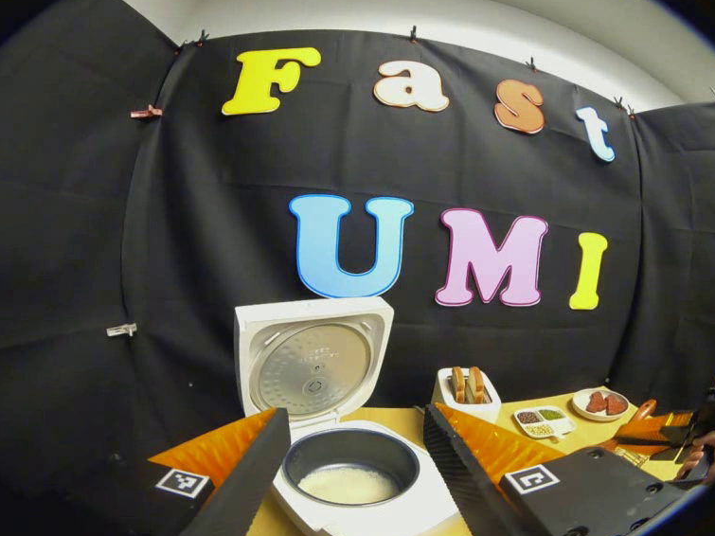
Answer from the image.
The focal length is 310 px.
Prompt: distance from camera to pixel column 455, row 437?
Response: About 10.3 centimeters.

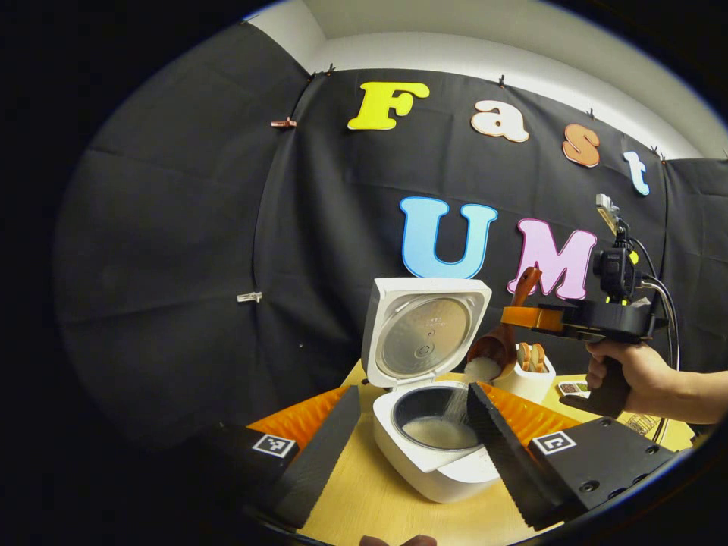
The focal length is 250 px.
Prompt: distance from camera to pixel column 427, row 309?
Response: About 37.5 centimeters.

